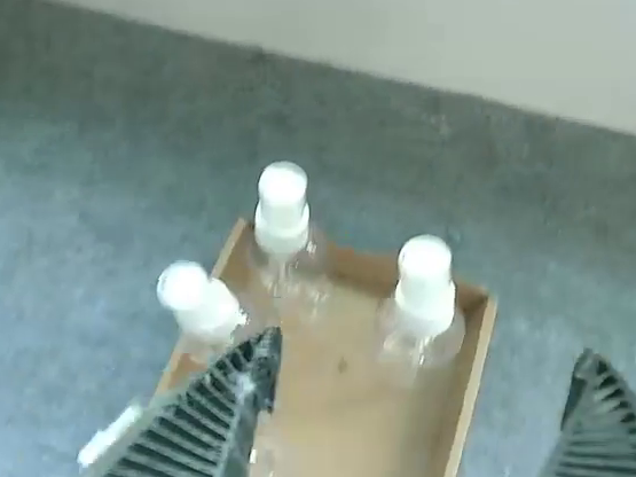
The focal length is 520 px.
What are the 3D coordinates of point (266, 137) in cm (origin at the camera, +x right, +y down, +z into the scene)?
(-3.7, -7.3, 37.6)

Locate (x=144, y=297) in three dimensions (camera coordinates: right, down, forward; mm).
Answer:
(-110, 38, 332)

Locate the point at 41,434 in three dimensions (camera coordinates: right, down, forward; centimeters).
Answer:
(-16.0, 11.3, 30.3)

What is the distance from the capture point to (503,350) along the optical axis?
30.2 cm

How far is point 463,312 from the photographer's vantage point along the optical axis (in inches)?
11.89

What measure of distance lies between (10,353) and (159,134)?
17.5 cm

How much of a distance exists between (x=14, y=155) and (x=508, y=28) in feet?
1.156

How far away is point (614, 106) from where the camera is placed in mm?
341

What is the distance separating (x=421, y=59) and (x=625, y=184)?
6.33 inches

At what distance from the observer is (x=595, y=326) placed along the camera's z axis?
0.996 ft

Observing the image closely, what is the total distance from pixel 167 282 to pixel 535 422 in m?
0.220

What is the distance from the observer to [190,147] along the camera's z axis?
37.7cm

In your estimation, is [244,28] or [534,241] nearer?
[534,241]

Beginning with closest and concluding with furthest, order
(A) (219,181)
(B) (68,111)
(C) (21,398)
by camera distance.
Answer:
(C) (21,398), (A) (219,181), (B) (68,111)

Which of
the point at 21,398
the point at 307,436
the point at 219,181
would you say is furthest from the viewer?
the point at 219,181

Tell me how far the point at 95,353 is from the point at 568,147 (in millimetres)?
339

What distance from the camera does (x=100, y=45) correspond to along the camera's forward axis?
42.5 centimetres

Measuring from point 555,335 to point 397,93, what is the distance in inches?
7.94

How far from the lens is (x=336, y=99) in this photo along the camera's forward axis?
0.386 meters

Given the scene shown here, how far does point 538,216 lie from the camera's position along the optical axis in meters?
0.335

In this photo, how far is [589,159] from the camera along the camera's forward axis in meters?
0.349

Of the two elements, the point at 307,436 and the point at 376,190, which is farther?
the point at 376,190
